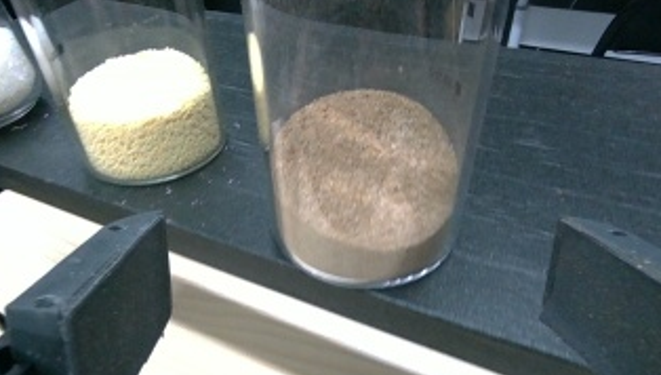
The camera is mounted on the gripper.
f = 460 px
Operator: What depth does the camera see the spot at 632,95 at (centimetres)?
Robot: 21.5
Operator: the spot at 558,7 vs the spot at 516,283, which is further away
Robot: spot at 558,7
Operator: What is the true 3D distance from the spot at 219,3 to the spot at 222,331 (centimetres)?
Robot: 158.5
